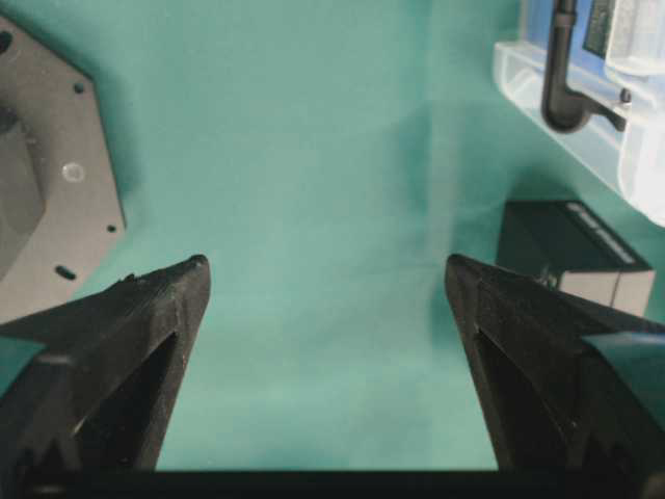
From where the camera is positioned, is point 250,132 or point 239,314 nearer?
point 250,132

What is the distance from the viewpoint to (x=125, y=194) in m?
0.39

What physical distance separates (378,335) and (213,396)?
0.12 meters

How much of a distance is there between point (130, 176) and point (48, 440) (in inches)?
11.97

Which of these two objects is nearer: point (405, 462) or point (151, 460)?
point (151, 460)

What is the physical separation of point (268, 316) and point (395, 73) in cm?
17.5

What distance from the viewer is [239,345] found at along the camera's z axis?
1.457ft

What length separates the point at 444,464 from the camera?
51.9 centimetres

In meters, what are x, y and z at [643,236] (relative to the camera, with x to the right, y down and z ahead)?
(0.216, -0.005, 0.443)

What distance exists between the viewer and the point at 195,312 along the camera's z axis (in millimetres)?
156

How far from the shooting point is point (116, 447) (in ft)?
0.41

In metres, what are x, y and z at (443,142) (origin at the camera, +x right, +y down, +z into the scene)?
(0.072, -0.061, 0.394)

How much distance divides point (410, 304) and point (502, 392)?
0.31 m

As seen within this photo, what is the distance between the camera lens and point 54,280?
38.8 centimetres

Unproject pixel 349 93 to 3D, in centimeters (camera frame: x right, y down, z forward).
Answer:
(1.6, -8.5, 37.3)

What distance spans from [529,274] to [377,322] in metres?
0.11

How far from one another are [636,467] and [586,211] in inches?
13.86

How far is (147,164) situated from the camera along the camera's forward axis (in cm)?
37.8

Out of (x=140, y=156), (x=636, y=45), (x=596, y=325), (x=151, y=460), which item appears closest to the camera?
(x=596, y=325)

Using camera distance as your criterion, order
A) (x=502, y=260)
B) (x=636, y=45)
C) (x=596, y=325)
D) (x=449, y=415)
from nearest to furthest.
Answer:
(x=596, y=325)
(x=636, y=45)
(x=502, y=260)
(x=449, y=415)

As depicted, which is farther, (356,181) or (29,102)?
(356,181)

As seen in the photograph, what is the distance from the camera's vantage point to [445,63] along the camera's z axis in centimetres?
37.2

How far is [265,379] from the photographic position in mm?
460
